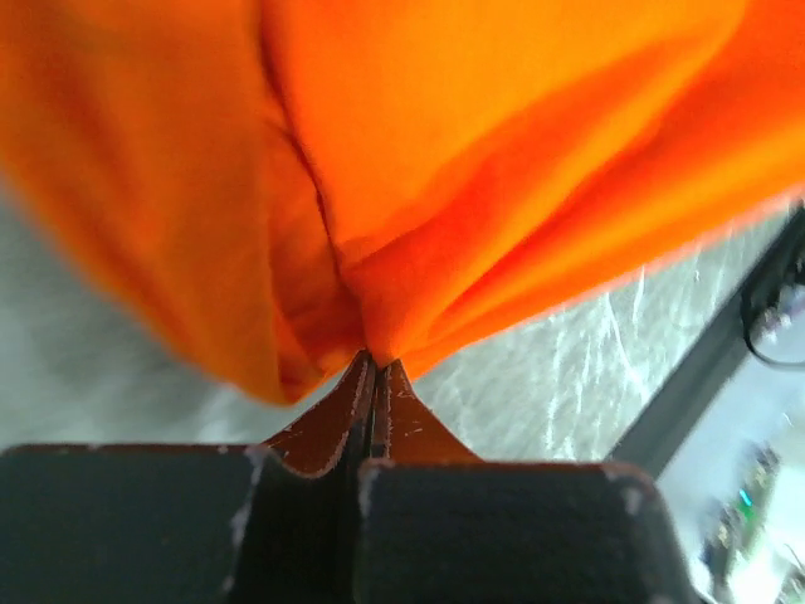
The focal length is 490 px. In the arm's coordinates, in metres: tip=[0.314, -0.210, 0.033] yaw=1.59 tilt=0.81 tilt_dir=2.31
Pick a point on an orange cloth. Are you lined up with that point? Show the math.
Orange cloth: at (297, 181)
Going straight down, the gripper lands at: (355, 346)
Gap right in the image ≈ -0.015 m
Gap up in the image ≈ 0.052 m
Image right, in the arm's axes = (cos(yaw), sin(yaw)) = (cos(1.59), sin(1.59)) = (-0.019, 1.000)
Image up, in the arm's axes = (-sin(yaw), cos(yaw)) = (-1.000, -0.019)
Move = gap right × image right + gap up × image up = -0.015 × (-0.019, 1.000) + 0.052 × (-1.000, -0.019) = (-0.052, -0.016) m
Goal = tip + move = (0.314, -0.210) + (-0.052, -0.016) = (0.262, -0.226) m
Length of the move = √((-0.052)² + (-0.016)²) = 0.054 m
Lined up (within 0.02 m)? 0.054 ≥ 0.02, so no
